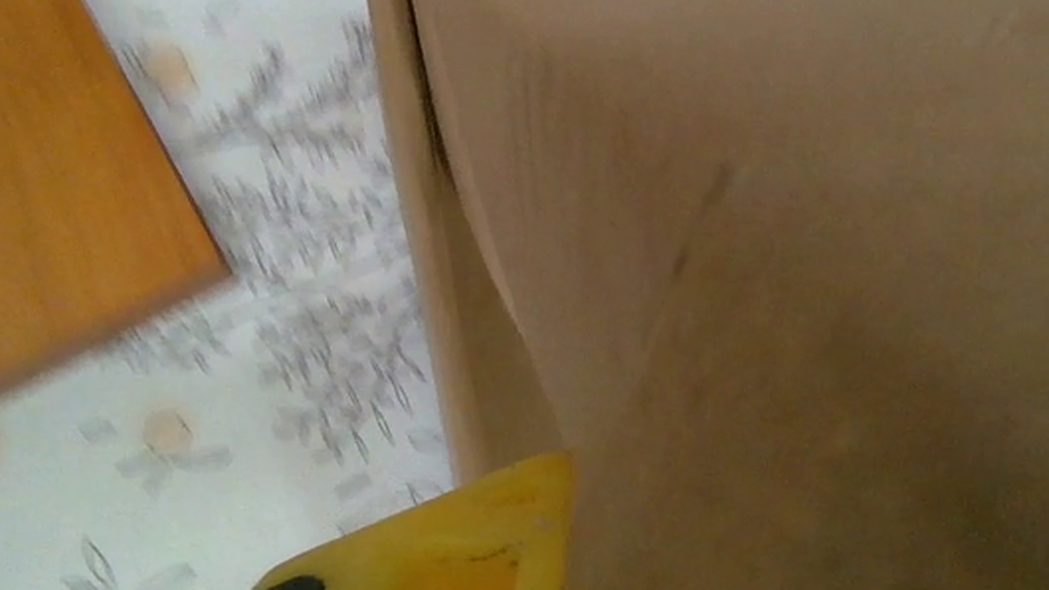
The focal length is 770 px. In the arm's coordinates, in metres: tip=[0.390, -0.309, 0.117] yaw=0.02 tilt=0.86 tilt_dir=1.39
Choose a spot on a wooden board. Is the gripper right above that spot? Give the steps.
Wooden board: pixel (72, 234)
Where the gripper would land: (493, 506)
Offset right in the picture: about -0.096 m
Offset up in the picture: about 0.055 m
Picture right, in the arm's axes = (cos(yaw), sin(yaw)) = (cos(0.02), sin(0.02)) = (1.000, 0.020)
Picture up, in the arm's axes = (-sin(yaw), cos(yaw)) = (-0.020, 1.000)
Move = offset right * picture right + offset up * picture up = -0.096 * (1.000, 0.020) + 0.055 * (-0.020, 1.000) = (-0.097, 0.053) m
Target = tip + move = (0.390, -0.309) + (-0.097, 0.053) = (0.293, -0.256) m
Distance to move = sqrt((-0.097)^2 + 0.053^2) = 0.111 m
Lined up (within 0.02 m)? 0.111 >= 0.02, so no
